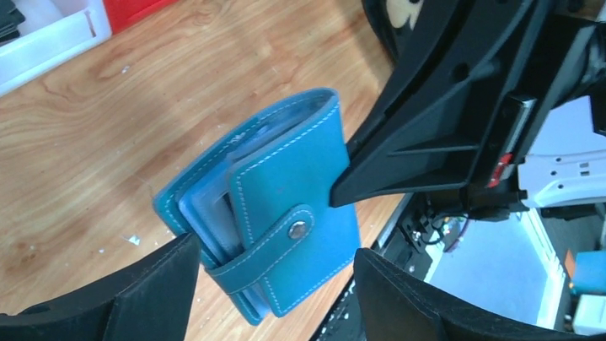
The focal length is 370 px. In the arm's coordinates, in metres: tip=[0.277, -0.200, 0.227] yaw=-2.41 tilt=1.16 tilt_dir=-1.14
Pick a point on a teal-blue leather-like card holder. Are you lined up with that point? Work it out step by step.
Teal-blue leather-like card holder: at (278, 211)
Where the gripper would land if lowered straight down: (260, 252)
Error right in the image: about 0.005 m
Error up in the image: about 0.017 m
Image right, in the arm's axes = (cos(yaw), sin(yaw)) = (cos(-2.41), sin(-2.41)) = (-0.744, -0.668)
Image up, in the arm's axes = (-sin(yaw), cos(yaw)) = (0.668, -0.744)
Move = error right * image right + error up * image up = 0.005 * (-0.744, -0.668) + 0.017 * (0.668, -0.744) = (0.008, -0.016) m
Goal = tip + move = (0.277, -0.200) + (0.008, -0.016) = (0.285, -0.216) m
Distance to move = sqrt(0.008^2 + (-0.016)^2) = 0.018 m
Lined up (within 0.02 m)? 0.018 < 0.02, so yes
